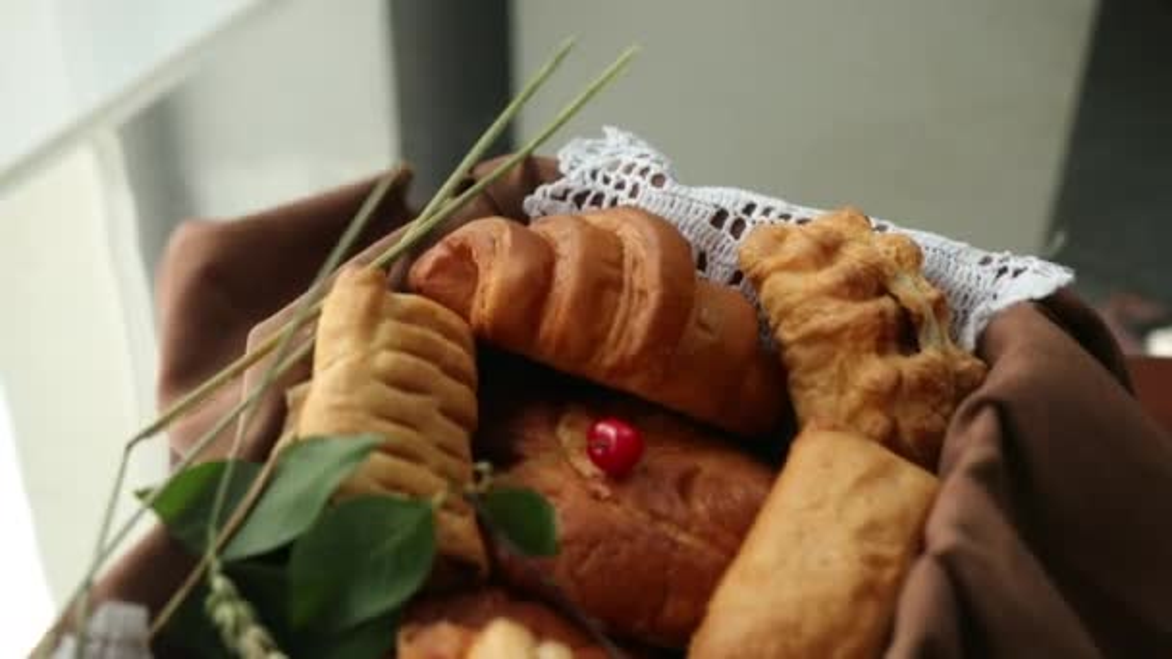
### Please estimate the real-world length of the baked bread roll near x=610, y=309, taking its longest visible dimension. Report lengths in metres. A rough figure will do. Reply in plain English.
Tip to tip, the baked bread roll near x=610, y=309 measures about 0.12 m.

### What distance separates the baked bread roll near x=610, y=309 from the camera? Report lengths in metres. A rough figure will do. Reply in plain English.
Along the camera's viewing axis, the baked bread roll near x=610, y=309 is 0.71 m out.

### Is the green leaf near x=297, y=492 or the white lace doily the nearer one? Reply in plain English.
In this photo, of the green leaf near x=297, y=492 and the white lace doily, the one closer to the camera is the green leaf.

